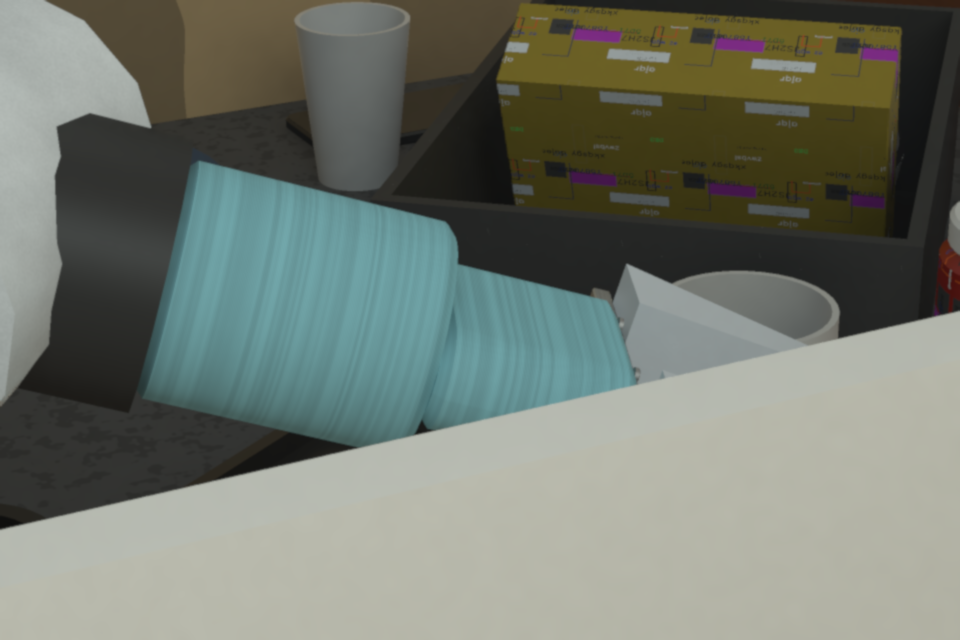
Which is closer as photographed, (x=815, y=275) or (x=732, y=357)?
(x=732, y=357)

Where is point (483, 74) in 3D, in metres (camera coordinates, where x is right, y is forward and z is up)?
(0.002, 1.217, 0.136)

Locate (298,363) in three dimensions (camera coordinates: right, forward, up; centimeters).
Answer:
(-5.0, 60.4, -1.2)

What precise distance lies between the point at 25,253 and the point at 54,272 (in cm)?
1.6

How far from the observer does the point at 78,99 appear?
24.22 inches

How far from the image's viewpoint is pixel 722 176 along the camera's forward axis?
1.156 meters

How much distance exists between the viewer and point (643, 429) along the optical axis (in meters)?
0.439

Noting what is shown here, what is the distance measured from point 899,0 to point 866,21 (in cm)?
28.1

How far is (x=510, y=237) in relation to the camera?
1.037 metres

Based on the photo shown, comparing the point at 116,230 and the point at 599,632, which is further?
the point at 116,230

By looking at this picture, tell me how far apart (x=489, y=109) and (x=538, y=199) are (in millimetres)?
66

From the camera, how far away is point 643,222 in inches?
40.06

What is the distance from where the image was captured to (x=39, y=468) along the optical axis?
105.7 centimetres

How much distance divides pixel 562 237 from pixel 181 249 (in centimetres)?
45.1

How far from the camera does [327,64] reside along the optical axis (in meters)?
1.346

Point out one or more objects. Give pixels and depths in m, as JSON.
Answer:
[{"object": "cup", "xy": [354, 89], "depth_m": 1.351}]

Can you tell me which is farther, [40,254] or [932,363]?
[40,254]

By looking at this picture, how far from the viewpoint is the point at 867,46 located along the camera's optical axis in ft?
3.682
